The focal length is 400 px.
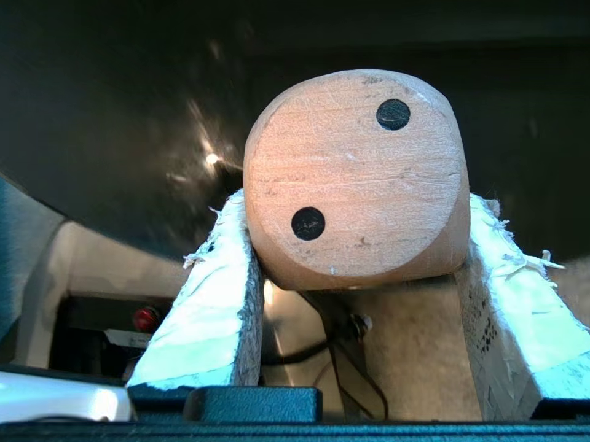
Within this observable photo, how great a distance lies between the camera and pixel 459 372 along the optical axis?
63.1 centimetres

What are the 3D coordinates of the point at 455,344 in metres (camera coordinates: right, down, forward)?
(0.266, 0.204, 0.632)

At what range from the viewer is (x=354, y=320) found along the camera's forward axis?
2.255ft

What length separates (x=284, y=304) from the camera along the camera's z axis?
566 millimetres

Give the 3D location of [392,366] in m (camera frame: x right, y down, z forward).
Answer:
(0.168, 0.251, 0.667)

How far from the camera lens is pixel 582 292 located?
1.860 ft

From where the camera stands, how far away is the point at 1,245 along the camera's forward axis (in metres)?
0.890

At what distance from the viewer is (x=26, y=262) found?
90.5 cm

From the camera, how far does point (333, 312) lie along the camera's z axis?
68.8 cm

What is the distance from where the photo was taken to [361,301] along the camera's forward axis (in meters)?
0.679

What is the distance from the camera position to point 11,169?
12.67 inches

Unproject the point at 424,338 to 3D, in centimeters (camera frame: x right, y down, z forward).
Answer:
(21.8, 19.8, 64.6)
